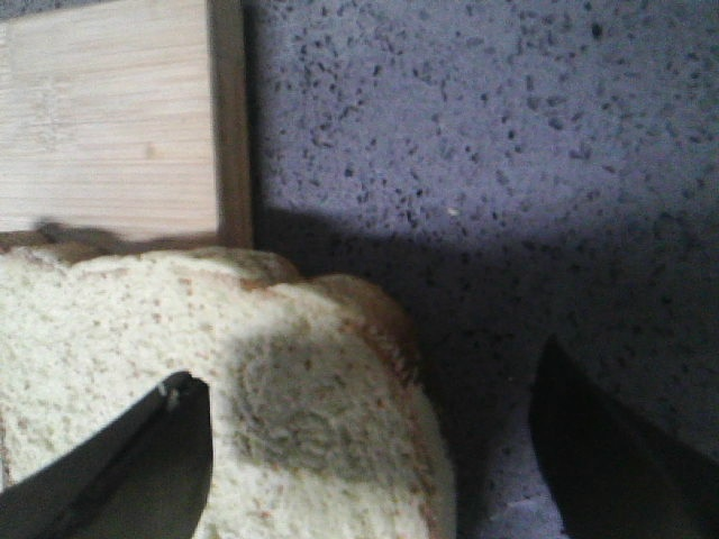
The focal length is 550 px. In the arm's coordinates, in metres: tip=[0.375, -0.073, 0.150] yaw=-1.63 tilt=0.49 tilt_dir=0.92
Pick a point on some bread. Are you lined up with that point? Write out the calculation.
Bread: pixel (330, 449)
Going straight down, the gripper lands at: (380, 399)
Offset right in the image ~ -0.013 m
Offset up in the image ~ -0.013 m
Image right, in the arm's axes = (cos(yaw), sin(yaw)) = (cos(-1.63), sin(-1.63)) = (-0.059, -0.998)
Image up, in the arm's axes = (-sin(yaw), cos(yaw)) = (0.998, -0.059)
Move = offset right * image right + offset up * image up = -0.013 * (-0.059, -0.998) + (-0.013) * (0.998, -0.059) = (-0.012, 0.014) m
Goal = tip + move = (0.375, -0.073) + (-0.012, 0.014) = (0.363, -0.059) m
Length of the move = sqrt((-0.012)**2 + 0.014**2) = 0.018 m
Lined up (within 0.02 m)? 0.018 < 0.02, so yes
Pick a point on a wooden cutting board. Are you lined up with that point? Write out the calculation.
Wooden cutting board: pixel (124, 117)
Going straight down, the gripper lands at: (380, 399)
Offset right in the image ~ -0.083 m
Offset up in the image ~ 0.070 m
Image right, in the arm's axes = (cos(yaw), sin(yaw)) = (cos(-1.63), sin(-1.63)) = (-0.059, -0.998)
Image up, in the arm's axes = (-sin(yaw), cos(yaw)) = (0.998, -0.059)
Move = offset right * image right + offset up * image up = -0.083 * (-0.059, -0.998) + 0.070 * (0.998, -0.059) = (0.075, 0.079) m
Goal = tip + move = (0.375, -0.073) + (0.075, 0.079) = (0.450, 0.006) m
Length of the move = sqrt(0.075**2 + 0.079**2) = 0.109 m
Lined up (within 0.02 m)? 0.109 >= 0.02, so no
